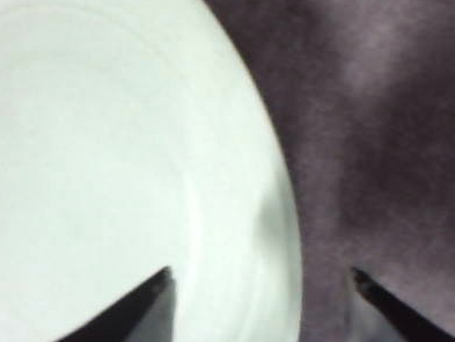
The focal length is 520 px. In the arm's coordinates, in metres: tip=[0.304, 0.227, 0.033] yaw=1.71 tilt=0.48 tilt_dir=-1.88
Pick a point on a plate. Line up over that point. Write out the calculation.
Plate: at (80, 143)
Where the gripper would land: (287, 259)
Offset right in the picture ≈ -0.078 m
Offset up in the picture ≈ 0.029 m
Picture right, in the arm's axes = (cos(yaw), sin(yaw)) = (cos(1.71), sin(1.71)) = (-0.139, 0.990)
Picture up, in the arm's axes = (-sin(yaw), cos(yaw)) = (-0.990, -0.139)
Move = offset right × picture right + offset up × picture up = -0.078 × (-0.139, 0.990) + 0.029 × (-0.990, -0.139) = (-0.018, -0.081) m
Target = tip + move = (0.304, 0.227) + (-0.018, -0.081) = (0.286, 0.146) m
Length of the move = √((-0.018)² + (-0.081)²) = 0.083 m
Lined up before the move (within 0.02 m)? 0.083 ≥ 0.02, so no
